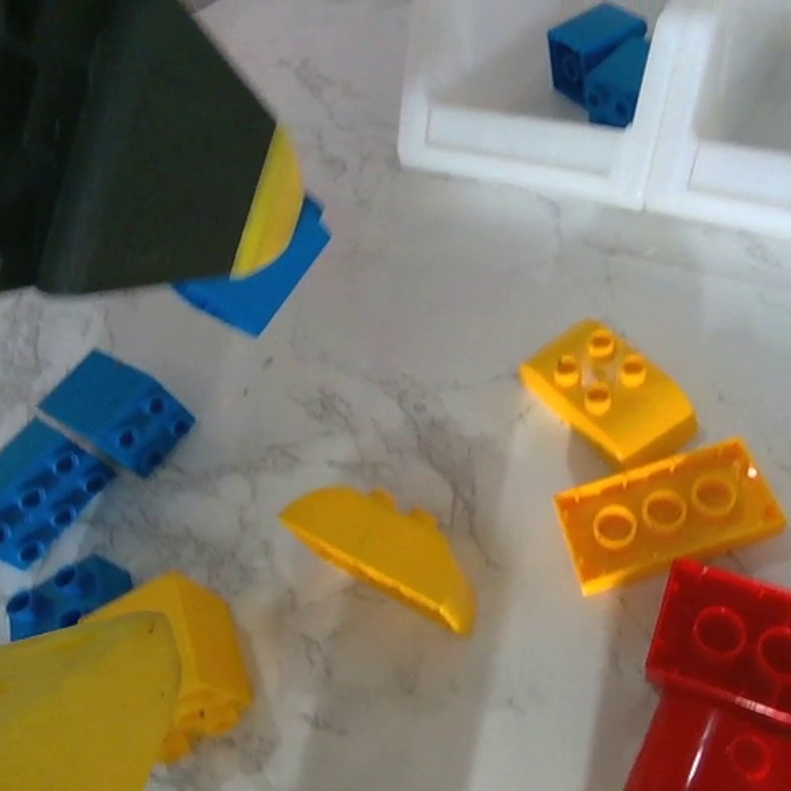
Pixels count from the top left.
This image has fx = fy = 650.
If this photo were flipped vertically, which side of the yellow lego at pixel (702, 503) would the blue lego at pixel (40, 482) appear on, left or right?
Left

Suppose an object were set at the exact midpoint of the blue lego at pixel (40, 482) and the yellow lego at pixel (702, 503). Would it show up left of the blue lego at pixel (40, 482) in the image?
No

